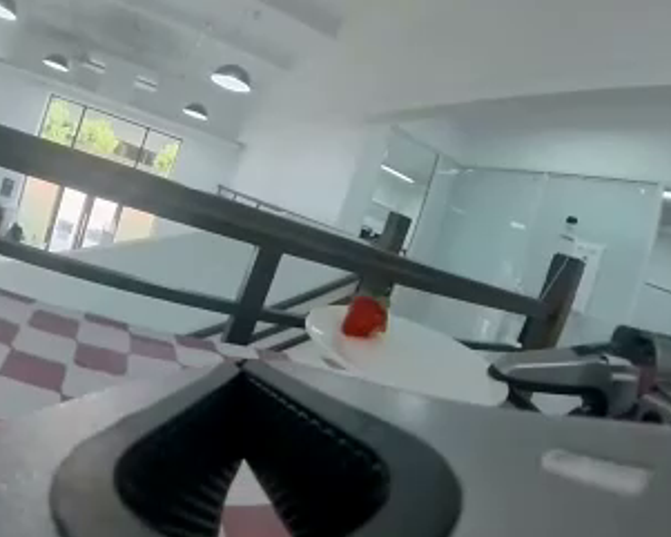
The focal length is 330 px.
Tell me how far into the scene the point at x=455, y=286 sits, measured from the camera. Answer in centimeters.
122.2
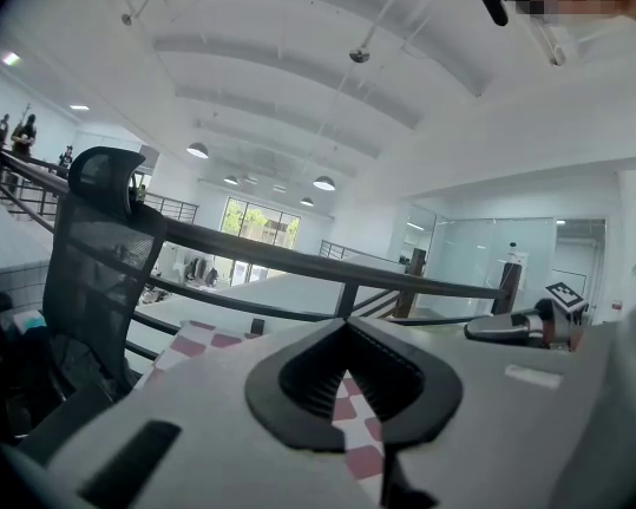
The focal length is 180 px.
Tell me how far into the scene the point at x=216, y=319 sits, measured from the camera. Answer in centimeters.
197.2
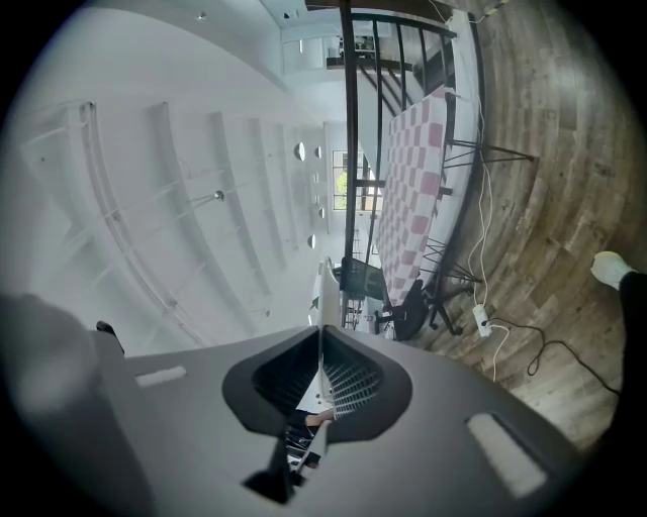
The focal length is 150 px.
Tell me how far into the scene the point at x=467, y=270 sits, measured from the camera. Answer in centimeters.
106.0
